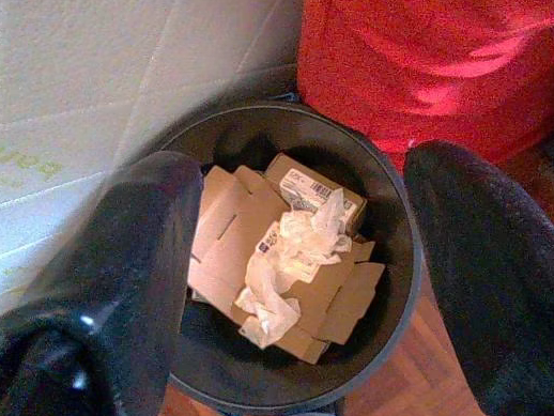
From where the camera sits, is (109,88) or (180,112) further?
(180,112)

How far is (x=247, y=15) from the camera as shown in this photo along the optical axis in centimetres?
32.8

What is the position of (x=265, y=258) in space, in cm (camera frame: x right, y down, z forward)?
(-1.2, 5.4, 47.1)

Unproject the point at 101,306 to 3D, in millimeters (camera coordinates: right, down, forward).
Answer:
(-23, 13, 58)

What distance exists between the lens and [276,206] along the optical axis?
49.0 cm

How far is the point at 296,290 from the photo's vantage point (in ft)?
1.51

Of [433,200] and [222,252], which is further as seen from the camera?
[222,252]

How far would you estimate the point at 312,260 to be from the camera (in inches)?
18.17

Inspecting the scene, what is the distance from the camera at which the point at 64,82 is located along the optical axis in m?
0.27

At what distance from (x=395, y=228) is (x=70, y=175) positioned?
0.29 meters

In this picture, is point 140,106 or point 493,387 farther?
point 140,106

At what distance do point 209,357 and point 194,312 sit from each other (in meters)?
0.06

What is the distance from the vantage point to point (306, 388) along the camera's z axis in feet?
1.27

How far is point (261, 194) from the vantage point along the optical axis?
1.585ft

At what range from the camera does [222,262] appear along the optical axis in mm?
459

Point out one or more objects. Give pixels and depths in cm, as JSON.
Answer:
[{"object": "black trash bin", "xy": [396, 222], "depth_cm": 41.0}]

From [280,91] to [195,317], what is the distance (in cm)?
26.5

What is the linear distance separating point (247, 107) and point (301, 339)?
23.3 centimetres
